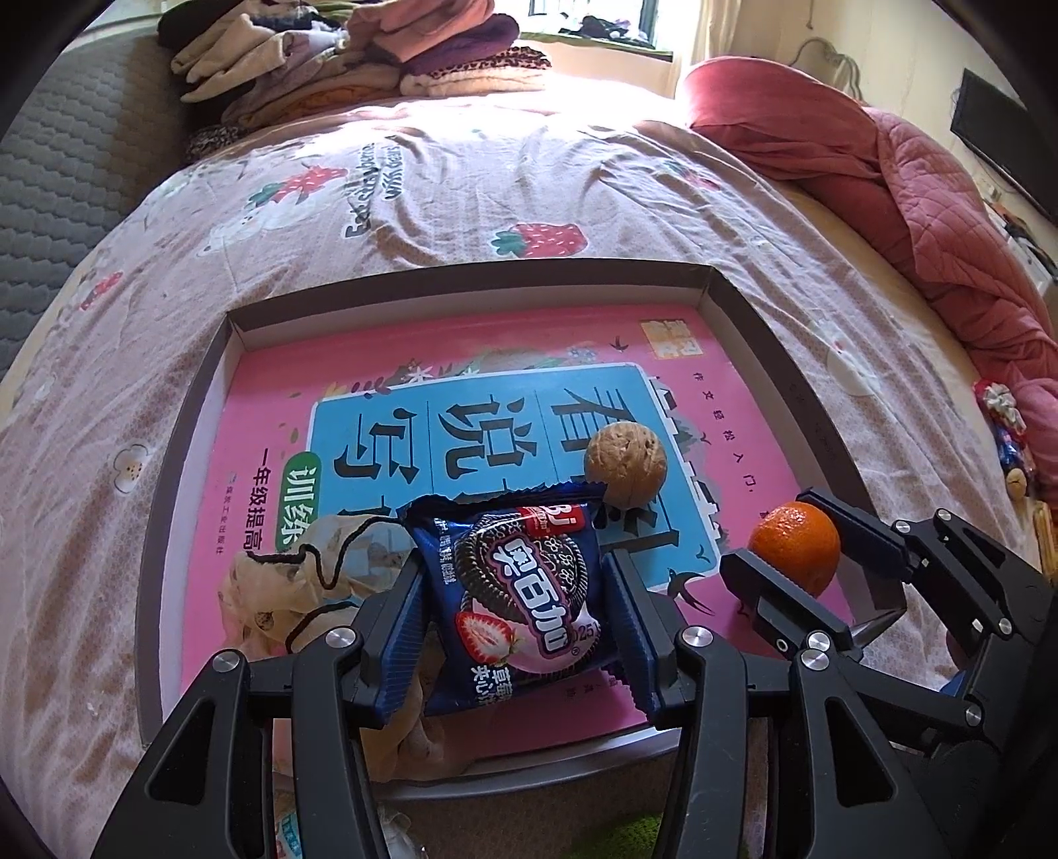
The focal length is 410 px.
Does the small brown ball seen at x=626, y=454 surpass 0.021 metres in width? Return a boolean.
True

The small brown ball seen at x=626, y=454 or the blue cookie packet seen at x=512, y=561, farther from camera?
small brown ball

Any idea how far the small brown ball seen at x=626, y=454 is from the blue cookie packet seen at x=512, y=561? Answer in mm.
62

